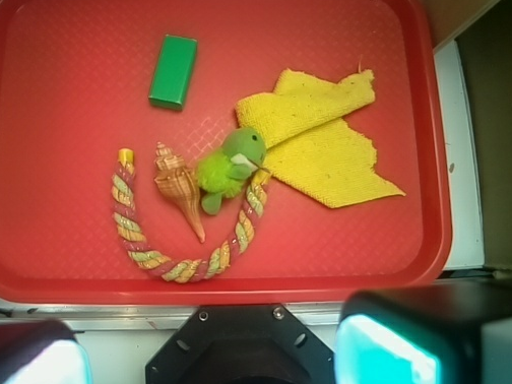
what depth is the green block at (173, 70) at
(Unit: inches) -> 11.5 in
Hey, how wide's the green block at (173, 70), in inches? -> 1.2 in
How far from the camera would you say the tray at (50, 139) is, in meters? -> 0.293 m
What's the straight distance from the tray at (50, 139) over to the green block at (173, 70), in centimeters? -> 12.5 cm
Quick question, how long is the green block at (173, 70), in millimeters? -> 68 mm
